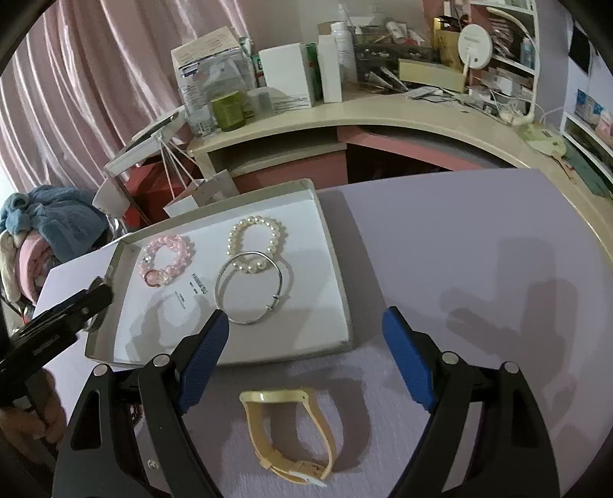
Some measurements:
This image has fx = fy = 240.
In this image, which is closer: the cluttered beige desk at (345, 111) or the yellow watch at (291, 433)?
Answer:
Closer: the yellow watch
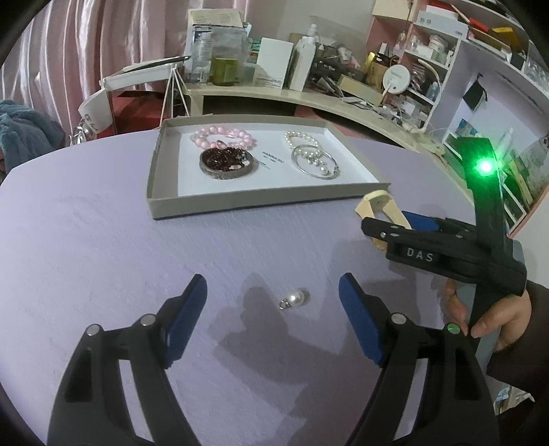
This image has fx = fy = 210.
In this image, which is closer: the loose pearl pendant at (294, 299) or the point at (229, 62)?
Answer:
Closer: the loose pearl pendant at (294, 299)
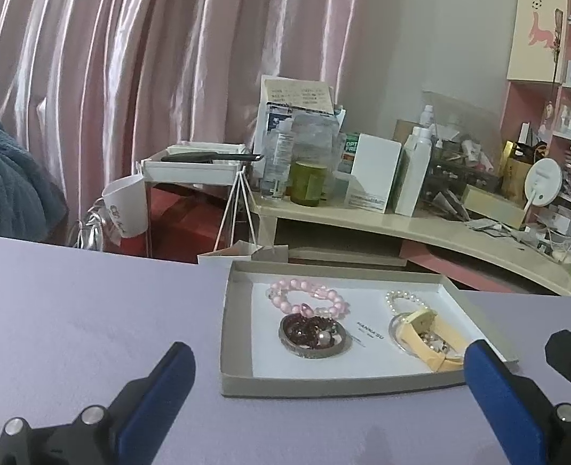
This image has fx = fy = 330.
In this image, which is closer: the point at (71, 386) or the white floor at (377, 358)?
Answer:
Closer: the point at (71, 386)
